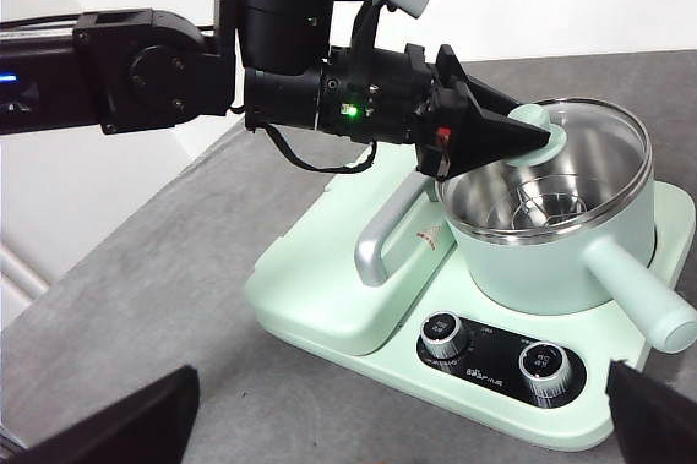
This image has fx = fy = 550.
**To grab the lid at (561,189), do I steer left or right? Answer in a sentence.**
To line up with the lid at (561,189), the gripper must shift right.

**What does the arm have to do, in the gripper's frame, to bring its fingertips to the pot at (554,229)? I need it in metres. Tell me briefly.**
It's 0.100m to the right, 0.047m down and 0.239m forward.

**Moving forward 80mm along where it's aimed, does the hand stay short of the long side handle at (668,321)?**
yes

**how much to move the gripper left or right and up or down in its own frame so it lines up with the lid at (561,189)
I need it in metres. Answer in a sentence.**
It's 0.124m to the right and 0.040m down in the gripper's frame.

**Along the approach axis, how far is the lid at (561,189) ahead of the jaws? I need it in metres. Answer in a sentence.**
Moving straight along its axis, the tool tip reaches the level of the lid at (561,189) after 0.314m.

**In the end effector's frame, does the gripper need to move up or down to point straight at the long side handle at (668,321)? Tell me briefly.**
You'd move down.

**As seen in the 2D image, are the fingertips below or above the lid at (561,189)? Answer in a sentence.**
The fingertips appear below the lid at (561,189) in the 2D image.

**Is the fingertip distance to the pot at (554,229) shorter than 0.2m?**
no

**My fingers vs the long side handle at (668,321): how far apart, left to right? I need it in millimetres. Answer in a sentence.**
The TCP must translate sideways to align with the long side handle at (668,321), by 149mm to the right.

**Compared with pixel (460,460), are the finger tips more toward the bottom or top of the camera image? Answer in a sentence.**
The finger tips are closer to the top edge than pixel (460,460).

